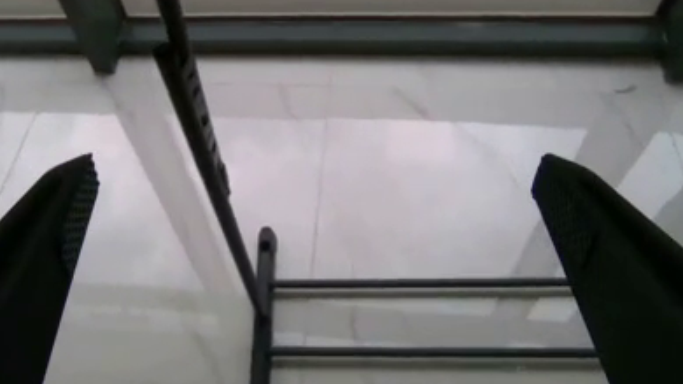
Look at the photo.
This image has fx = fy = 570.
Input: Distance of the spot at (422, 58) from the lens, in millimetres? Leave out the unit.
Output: 1448
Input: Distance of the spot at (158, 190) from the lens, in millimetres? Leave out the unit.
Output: 1254
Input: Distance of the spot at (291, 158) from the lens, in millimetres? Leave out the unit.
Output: 1306
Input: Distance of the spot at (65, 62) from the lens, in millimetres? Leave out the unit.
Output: 1440
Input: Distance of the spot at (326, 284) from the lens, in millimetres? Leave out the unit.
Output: 1137
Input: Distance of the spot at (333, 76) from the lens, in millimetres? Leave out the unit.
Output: 1422
